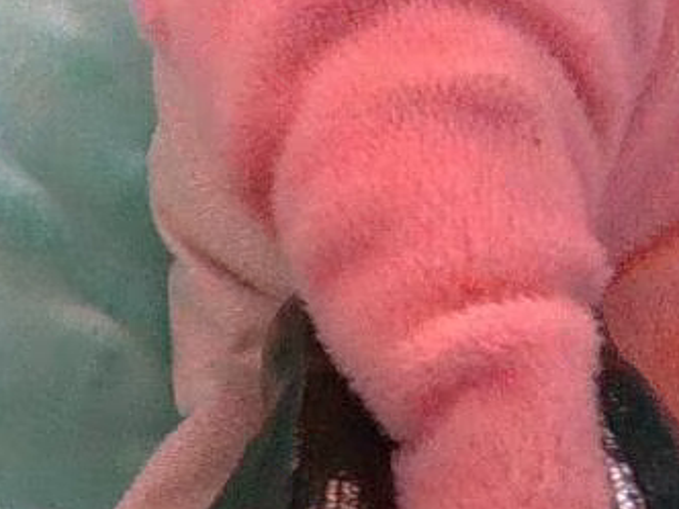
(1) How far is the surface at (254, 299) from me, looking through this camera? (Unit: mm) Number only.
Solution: 97
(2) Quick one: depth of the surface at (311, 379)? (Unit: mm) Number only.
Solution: 64
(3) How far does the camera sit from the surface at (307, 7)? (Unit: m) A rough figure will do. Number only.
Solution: 0.07
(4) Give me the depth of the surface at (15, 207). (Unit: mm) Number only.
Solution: 136
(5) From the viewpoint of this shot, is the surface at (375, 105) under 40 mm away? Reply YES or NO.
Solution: NO.
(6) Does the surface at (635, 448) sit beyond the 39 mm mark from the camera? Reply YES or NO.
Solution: YES.
